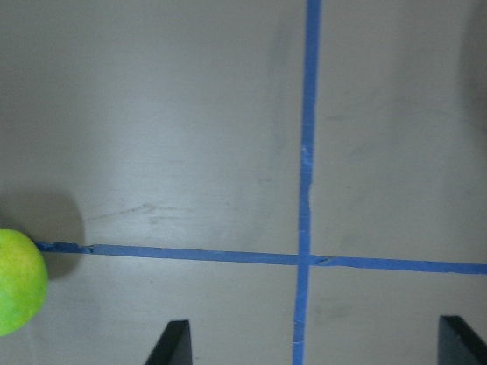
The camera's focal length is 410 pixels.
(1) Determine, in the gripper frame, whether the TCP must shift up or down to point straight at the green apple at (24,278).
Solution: Down
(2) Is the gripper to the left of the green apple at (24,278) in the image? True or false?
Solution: False
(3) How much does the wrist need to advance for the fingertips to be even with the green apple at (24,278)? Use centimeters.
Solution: 13.5 cm
